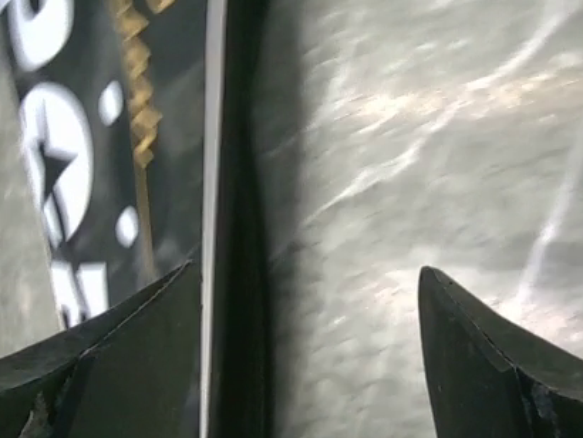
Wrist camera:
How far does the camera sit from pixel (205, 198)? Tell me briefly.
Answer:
Estimated at 24.2 cm.
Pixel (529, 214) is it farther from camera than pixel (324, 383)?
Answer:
nope
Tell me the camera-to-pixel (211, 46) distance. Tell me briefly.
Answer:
Pixel (211, 46) sits about 22.7 cm away.
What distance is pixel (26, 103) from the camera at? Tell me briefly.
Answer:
It's about 35.6 cm away.
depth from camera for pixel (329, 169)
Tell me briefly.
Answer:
I'd estimate 24.1 cm.
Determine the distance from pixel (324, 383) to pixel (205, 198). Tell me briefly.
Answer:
About 10.2 cm apart.
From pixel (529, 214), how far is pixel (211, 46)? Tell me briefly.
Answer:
~13.9 cm
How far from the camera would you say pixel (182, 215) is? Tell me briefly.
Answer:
Roughly 25.9 cm.
